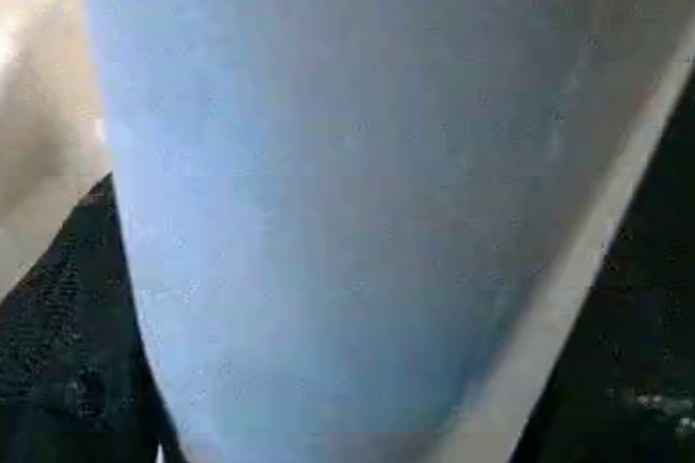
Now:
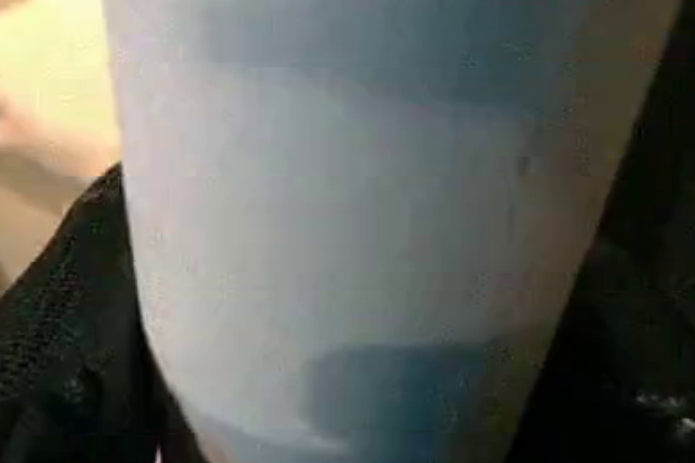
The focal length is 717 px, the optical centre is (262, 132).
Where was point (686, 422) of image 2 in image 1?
on the gripper
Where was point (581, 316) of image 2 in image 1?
on the gripper
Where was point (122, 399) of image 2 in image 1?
on the gripper
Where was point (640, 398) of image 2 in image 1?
on the gripper
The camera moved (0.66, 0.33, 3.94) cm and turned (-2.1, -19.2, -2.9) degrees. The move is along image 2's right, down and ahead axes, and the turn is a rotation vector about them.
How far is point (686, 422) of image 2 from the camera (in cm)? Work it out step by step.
Match in image 1: it moves with the camera, so can't triangulate
Estimated depth: about 6.0 cm
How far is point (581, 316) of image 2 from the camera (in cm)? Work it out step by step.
Match in image 1: it moves with the camera, so can't triangulate
Estimated depth: about 7.1 cm
